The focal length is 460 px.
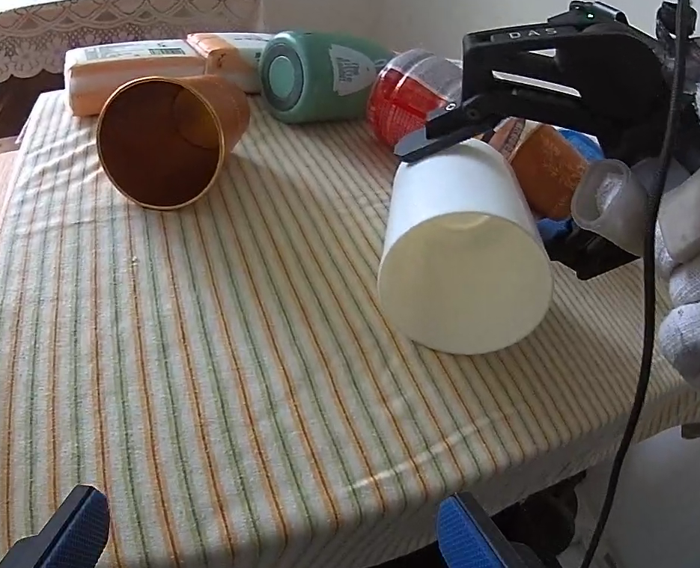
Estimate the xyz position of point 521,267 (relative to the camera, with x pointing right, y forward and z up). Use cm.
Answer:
(7.1, 18.2, 0.9)

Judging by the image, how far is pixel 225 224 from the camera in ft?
0.783

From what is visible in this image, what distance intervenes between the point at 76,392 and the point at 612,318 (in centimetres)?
32.1

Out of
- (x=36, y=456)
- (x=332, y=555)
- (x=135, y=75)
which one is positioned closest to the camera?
(x=36, y=456)

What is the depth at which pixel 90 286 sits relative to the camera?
0.183 m

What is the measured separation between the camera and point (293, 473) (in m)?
0.148

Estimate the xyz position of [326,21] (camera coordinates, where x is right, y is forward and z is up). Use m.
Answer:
(-0.049, 1.661, 1.078)

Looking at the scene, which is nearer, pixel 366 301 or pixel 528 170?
pixel 366 301

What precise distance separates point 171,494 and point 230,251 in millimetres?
127

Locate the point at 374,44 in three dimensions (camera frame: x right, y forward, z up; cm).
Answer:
(2.8, 35.8, 20.6)

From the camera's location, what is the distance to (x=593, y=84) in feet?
0.543

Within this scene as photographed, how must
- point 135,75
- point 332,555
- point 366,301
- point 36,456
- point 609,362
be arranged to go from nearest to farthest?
1. point 36,456
2. point 332,555
3. point 366,301
4. point 609,362
5. point 135,75

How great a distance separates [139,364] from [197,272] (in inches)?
2.30

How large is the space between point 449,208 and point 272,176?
14.5 cm

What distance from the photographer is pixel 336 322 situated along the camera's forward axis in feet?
0.680

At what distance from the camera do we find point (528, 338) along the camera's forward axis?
0.786 feet

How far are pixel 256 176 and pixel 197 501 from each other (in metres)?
0.205

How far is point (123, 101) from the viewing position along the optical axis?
0.210 m

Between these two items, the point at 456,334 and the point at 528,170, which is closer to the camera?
the point at 456,334

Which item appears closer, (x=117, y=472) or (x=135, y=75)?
(x=117, y=472)

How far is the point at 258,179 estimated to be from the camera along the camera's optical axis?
281 millimetres

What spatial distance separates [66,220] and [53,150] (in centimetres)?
9.2

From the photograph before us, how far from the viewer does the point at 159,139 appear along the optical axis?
0.257m
